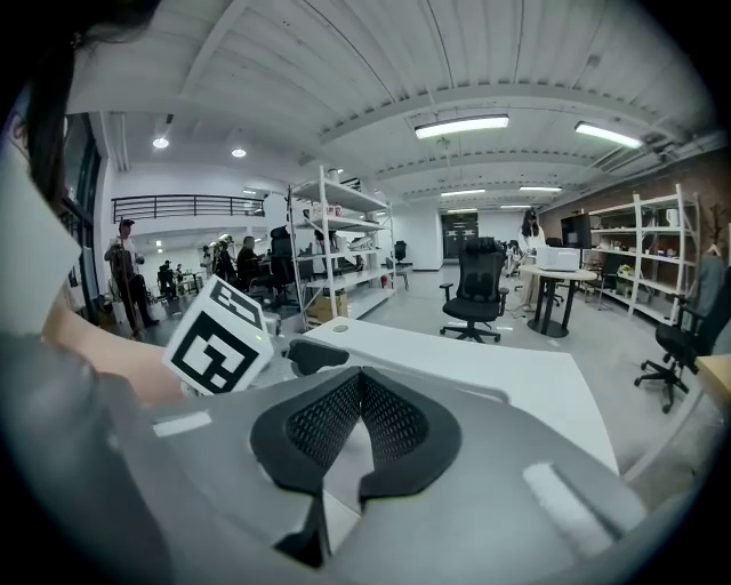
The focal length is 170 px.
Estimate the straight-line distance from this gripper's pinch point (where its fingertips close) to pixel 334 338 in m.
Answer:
0.368

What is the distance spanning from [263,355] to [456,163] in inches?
144.62

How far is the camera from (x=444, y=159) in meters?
2.521

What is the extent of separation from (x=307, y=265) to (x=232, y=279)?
1113mm

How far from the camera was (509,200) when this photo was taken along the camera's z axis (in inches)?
156.85

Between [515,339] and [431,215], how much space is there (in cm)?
422.5

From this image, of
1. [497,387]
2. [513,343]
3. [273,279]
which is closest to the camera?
[497,387]

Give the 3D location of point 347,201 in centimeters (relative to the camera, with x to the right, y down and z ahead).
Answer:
(-25.0, -120.0, 220.4)

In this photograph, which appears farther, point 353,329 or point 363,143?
point 363,143

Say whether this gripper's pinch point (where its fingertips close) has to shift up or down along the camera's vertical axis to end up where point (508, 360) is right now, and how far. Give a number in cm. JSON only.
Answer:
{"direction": "down", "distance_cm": 8.9}

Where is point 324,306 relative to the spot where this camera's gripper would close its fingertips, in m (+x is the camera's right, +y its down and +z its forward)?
(-0.412, 0.124, 1.618)

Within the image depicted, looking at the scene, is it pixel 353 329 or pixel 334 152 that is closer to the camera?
pixel 353 329

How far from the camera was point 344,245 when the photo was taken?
2176 mm

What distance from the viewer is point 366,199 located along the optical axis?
84.75 inches

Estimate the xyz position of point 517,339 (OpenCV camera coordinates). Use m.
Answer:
(1.449, 0.483, 1.300)

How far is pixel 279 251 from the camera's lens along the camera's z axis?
204.0cm

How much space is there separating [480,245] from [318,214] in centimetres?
156.8

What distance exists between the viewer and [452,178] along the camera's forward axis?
3439 millimetres

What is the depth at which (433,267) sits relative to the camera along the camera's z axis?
4931mm

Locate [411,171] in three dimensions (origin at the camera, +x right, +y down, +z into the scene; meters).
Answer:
(0.876, -2.256, 2.886)

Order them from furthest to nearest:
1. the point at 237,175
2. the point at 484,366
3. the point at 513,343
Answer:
the point at 237,175 > the point at 513,343 > the point at 484,366

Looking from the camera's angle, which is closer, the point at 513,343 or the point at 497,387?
the point at 497,387

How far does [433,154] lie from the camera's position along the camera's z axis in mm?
2432

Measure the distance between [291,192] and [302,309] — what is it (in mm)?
1278

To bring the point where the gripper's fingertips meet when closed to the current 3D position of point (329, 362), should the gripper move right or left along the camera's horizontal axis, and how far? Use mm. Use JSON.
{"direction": "left", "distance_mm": 35}

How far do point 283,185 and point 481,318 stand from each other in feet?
25.779

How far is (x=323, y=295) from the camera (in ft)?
5.785
